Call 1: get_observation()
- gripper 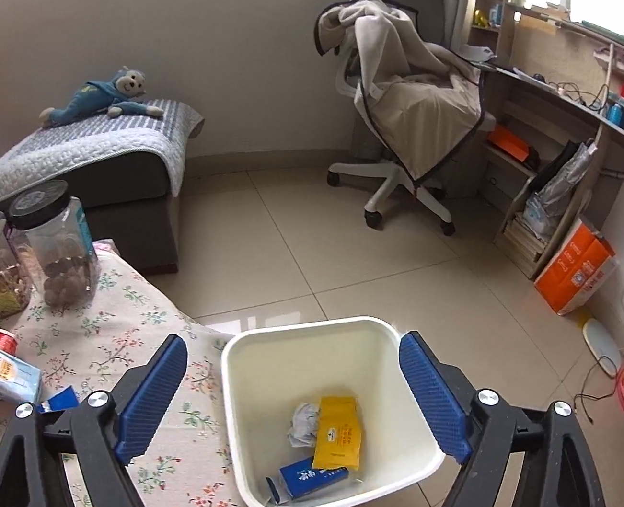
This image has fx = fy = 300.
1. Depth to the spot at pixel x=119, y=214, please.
~0.56 m
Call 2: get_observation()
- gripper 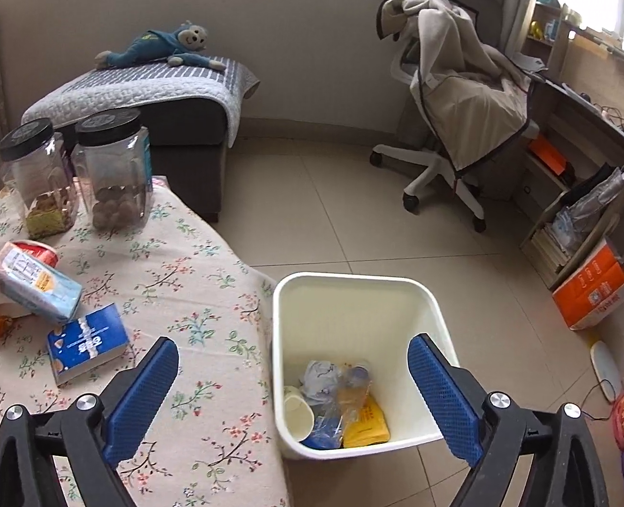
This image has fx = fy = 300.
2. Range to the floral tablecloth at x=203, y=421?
~0.22 m
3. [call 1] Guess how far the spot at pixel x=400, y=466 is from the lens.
~0.31 m
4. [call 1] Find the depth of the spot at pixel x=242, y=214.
~1.00 m
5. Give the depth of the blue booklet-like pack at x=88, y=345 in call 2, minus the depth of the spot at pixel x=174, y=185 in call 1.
-0.36 m
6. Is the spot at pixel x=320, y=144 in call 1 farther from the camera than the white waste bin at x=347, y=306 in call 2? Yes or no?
yes
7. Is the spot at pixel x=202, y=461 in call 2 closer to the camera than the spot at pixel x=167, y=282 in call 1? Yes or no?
yes
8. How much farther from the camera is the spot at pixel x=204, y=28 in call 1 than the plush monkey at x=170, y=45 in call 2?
0.16 m
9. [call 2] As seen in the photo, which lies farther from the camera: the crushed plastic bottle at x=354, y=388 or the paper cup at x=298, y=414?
the crushed plastic bottle
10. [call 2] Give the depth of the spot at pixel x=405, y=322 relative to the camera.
~0.42 m
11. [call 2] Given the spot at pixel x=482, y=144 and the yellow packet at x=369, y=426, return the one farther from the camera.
the spot at pixel x=482, y=144
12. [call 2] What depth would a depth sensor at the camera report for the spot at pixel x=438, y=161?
~1.10 m
